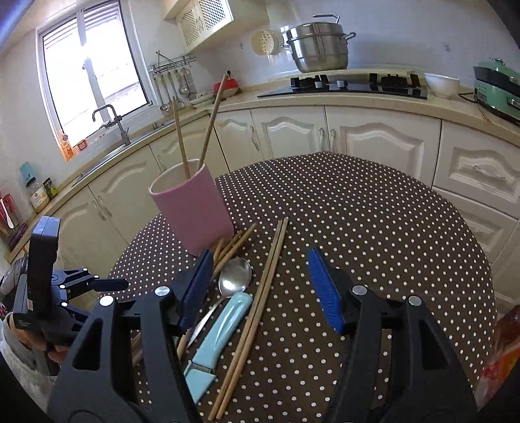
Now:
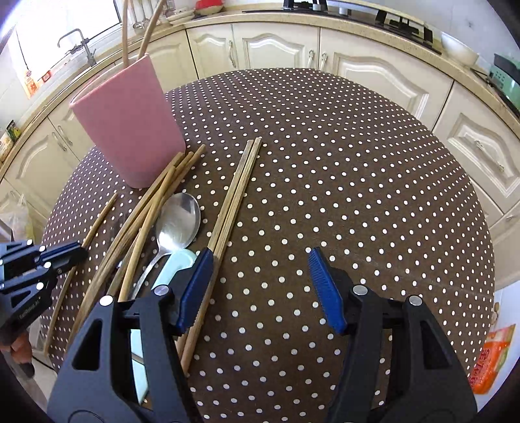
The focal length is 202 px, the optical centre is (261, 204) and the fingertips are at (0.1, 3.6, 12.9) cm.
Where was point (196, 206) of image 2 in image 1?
[248, 265]
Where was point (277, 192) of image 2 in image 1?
[301, 253]
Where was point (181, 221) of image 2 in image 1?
[238, 275]
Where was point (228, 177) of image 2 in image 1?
[267, 247]
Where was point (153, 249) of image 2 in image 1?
[217, 295]
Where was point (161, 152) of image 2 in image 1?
[214, 231]
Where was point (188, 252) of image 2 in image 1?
[243, 294]
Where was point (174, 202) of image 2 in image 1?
[231, 263]
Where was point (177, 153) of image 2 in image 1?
[229, 233]
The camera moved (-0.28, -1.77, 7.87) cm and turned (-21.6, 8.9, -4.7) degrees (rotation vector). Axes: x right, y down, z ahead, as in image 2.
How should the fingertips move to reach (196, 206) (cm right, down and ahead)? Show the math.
Same point in image 1: (248, 265)
Lens distortion: too large to triangulate
Depth by eye ≈ 15.9 cm
Right of the camera ≈ -5.3 cm
Down from the camera ≈ 0.2 cm
Offset = (right, down, depth) − fingertips = (-5.3, 0.2, 15.9) − (0.1, 3.6, 12.9) = (-5.4, -3.4, 3.0) cm
Would the fingertips close on that exact spot? no
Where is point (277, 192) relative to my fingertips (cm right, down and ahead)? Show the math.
Same point in image 1: (301, 253)
Lens distortion: too large to triangulate
Depth by eye ≈ 17.0 cm
Right of the camera = (x − centre x) × depth ÷ focal length = (277 − 261) × 17.0 ÷ 202 = 1.3 cm
Down from the camera = (y − centre y) × depth ÷ focal length = (192 − 204) × 17.0 ÷ 202 = -1.0 cm
Offset = (right, down, depth) − fingertips = (1.3, -1.0, 17.0) − (0.1, 3.6, 12.9) = (1.2, -4.6, 4.1) cm
Would the fingertips close on that exact spot? no
